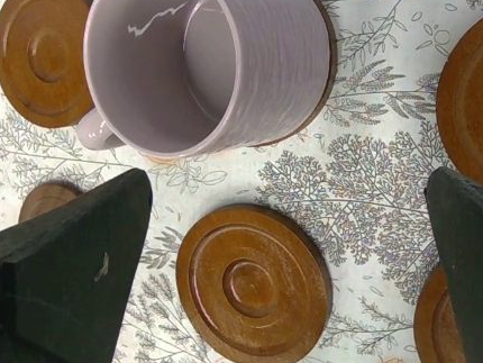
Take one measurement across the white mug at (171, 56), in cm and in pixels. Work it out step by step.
True size ~ 12.4 cm
Edges: (84, 50), (329, 69)
Size in the image = sqrt((329 - 84)**2 + (69 - 50)**2) = 246 px
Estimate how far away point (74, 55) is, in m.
0.348
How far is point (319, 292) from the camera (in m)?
0.295
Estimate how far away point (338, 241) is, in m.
0.298
